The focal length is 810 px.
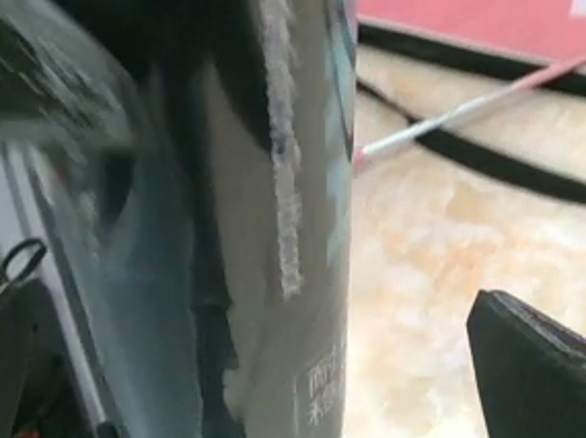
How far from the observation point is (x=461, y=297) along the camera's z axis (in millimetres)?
460

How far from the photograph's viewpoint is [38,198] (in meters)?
0.68

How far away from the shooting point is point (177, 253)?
0.15m

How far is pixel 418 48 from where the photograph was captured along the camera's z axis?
1.915 ft

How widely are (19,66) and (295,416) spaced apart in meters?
0.12

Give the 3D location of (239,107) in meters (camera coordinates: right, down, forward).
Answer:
(-0.009, -0.018, 0.129)

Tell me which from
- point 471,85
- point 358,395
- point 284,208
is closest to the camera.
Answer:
point 284,208

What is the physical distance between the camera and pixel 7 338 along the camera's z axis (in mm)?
136

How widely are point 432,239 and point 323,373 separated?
0.31 metres

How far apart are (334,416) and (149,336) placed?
0.07 m

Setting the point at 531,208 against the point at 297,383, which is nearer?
the point at 297,383

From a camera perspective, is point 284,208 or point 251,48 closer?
point 251,48

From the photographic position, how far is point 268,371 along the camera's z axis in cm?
18.1

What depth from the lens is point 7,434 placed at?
139mm

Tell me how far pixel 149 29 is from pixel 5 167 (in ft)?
2.17

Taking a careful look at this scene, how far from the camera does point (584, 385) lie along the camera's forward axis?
0.333 ft

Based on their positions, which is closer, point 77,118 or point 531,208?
point 77,118

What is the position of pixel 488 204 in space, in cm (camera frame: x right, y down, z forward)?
(11.7, -0.9, 48.9)

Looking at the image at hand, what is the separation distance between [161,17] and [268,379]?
95mm

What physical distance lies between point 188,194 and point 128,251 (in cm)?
2.0

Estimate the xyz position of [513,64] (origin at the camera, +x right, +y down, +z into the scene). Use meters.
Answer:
(0.145, -0.102, 0.533)

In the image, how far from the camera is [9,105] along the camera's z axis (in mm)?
123

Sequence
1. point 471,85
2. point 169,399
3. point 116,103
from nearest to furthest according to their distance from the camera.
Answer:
point 116,103 < point 169,399 < point 471,85
